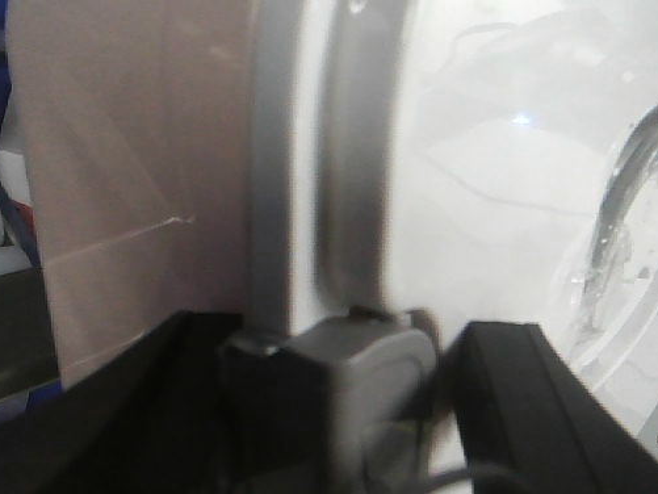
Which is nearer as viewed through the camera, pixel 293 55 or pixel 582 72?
pixel 293 55

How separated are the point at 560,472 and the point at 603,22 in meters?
0.10

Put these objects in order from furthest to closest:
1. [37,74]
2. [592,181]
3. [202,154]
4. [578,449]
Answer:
[592,181], [37,74], [202,154], [578,449]

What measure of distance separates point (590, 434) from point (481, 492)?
17 mm

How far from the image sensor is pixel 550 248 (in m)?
0.15

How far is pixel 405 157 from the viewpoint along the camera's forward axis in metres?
0.09

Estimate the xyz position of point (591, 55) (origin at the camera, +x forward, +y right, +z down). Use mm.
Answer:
(141, 58, -42)

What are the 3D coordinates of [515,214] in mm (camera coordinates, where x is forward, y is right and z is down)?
(133, 39, -7)

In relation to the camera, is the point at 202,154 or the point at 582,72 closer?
the point at 202,154

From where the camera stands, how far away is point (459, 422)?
11.2 cm

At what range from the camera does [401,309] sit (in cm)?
10.3

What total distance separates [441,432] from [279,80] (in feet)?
0.23

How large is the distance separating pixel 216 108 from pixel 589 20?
85mm

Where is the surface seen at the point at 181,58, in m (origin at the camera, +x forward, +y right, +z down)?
(0.096, -0.022, -0.028)

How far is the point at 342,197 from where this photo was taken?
0.10 metres

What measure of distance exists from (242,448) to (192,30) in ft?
0.20

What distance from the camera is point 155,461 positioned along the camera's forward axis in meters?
0.08

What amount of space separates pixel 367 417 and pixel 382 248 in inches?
0.97

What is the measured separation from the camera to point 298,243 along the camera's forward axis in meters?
0.10

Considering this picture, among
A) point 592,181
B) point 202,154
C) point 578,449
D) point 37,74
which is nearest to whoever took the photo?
point 578,449

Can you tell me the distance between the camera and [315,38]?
8.6 cm

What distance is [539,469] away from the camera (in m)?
0.07

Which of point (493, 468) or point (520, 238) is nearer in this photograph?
point (493, 468)
